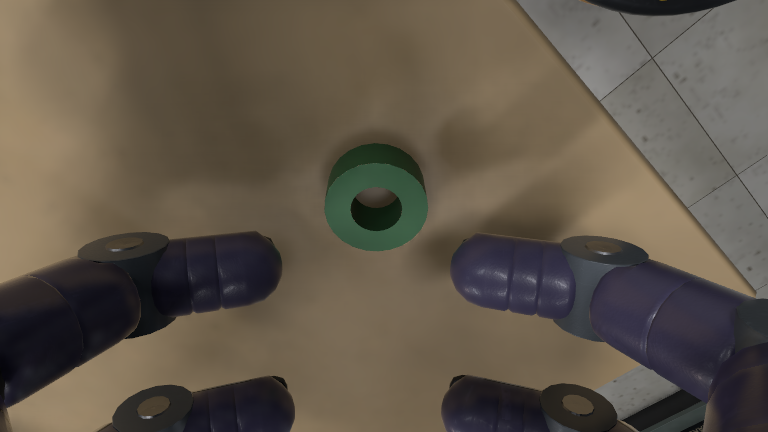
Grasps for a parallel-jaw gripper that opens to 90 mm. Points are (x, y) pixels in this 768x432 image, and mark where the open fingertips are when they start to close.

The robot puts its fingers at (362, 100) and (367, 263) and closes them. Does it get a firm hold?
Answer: Yes

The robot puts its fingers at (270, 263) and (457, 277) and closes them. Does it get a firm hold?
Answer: No

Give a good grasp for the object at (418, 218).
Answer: [[292, 191], [460, 190]]

